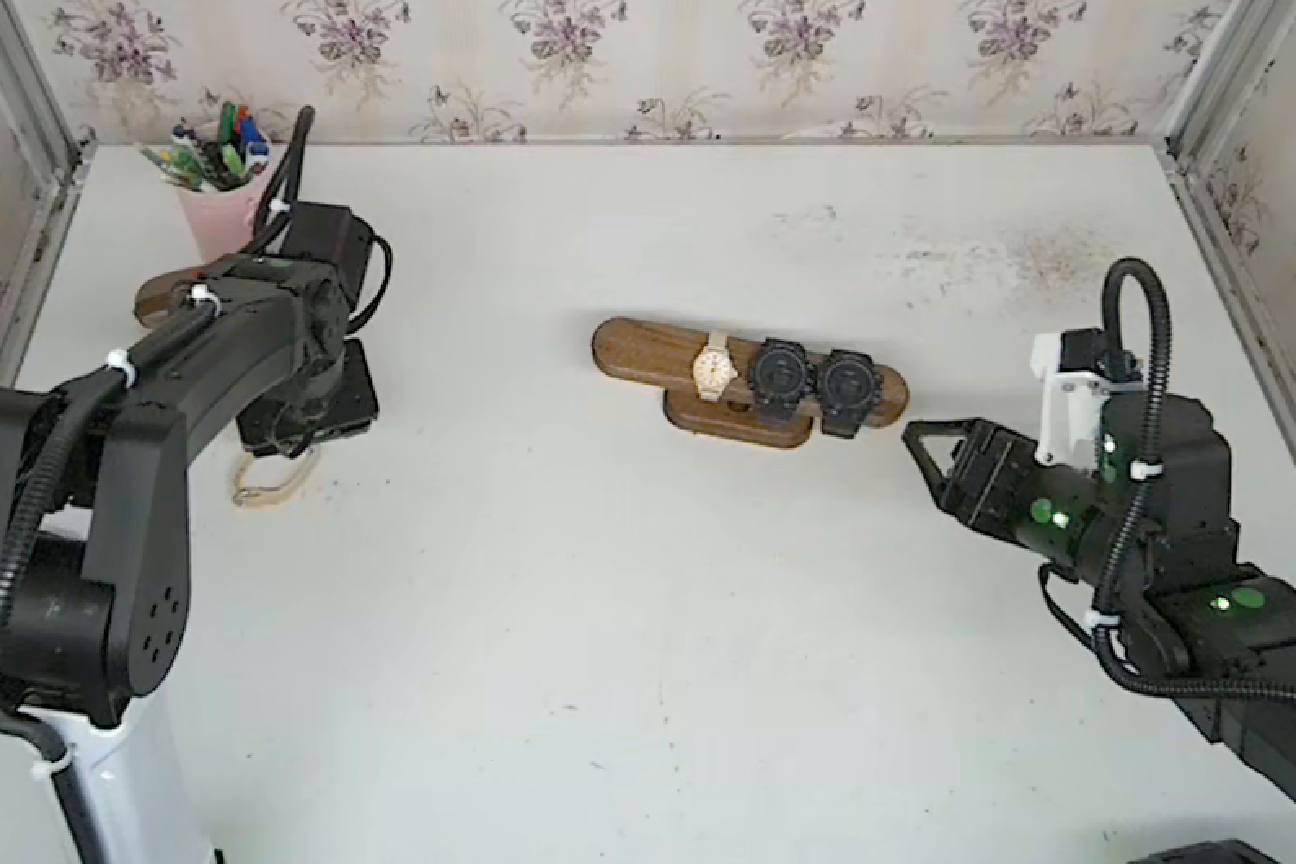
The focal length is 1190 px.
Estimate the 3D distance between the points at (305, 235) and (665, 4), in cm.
48.2
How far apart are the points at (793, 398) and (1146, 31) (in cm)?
56.6
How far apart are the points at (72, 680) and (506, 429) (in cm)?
52.7
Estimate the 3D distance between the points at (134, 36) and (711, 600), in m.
0.753
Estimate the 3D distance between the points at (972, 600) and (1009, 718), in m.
0.088
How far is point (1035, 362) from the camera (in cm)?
76.9
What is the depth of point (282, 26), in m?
1.146
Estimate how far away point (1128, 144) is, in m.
1.248
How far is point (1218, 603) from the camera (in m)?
0.611
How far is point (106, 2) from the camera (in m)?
1.121
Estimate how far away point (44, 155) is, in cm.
120.3
